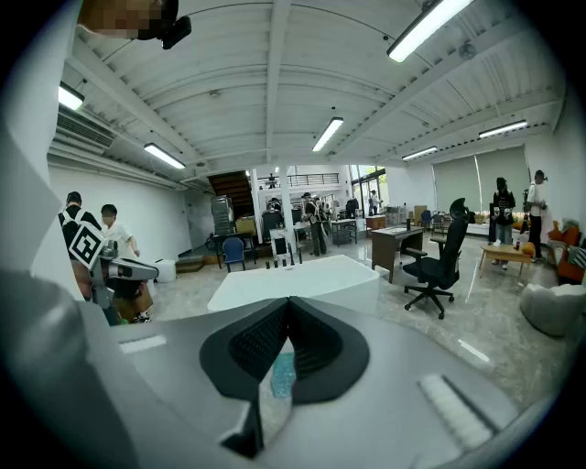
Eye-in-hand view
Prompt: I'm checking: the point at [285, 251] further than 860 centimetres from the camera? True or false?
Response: false

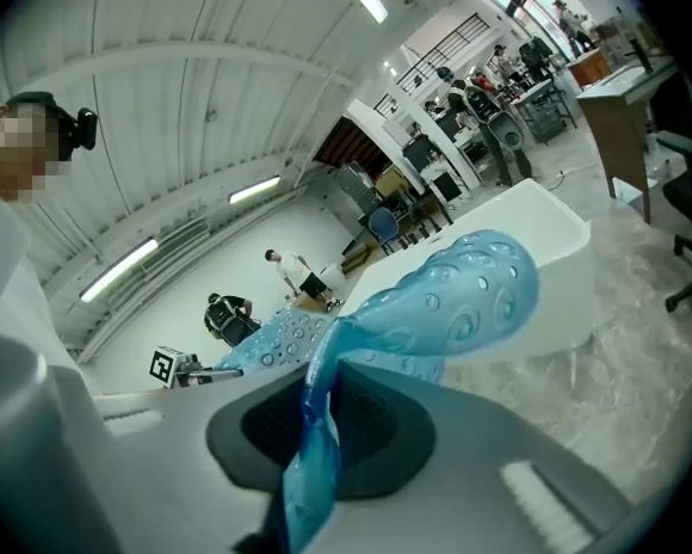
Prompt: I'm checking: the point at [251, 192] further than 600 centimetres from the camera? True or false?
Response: false

